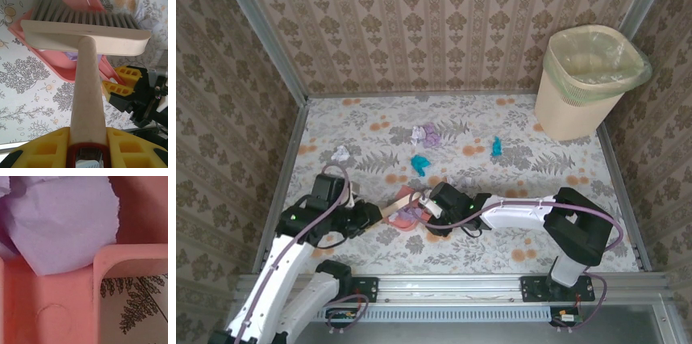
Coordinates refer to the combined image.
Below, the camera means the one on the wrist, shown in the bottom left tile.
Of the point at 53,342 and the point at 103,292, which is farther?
the point at 103,292

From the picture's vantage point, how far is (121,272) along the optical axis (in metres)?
0.100

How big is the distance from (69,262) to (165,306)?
0.157 ft

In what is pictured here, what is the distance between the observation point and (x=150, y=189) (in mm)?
130

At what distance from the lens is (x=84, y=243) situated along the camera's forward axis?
95 millimetres

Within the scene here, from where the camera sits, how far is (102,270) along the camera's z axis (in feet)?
0.282

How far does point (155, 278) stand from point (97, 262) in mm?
46

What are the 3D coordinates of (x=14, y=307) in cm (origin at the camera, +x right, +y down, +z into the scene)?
(-1.9, 1.3, 9.0)

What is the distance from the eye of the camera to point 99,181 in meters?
0.101

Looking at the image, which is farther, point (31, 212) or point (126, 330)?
point (126, 330)

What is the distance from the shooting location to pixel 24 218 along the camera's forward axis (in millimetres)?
100

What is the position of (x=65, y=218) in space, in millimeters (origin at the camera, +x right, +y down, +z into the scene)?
(-5, -12, 98)

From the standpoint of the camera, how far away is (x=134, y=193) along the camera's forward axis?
5.10 inches

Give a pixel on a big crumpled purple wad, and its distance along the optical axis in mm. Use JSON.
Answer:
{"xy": [28, 202], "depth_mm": 102}

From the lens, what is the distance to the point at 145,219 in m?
0.127

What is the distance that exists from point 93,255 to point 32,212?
0.023 m
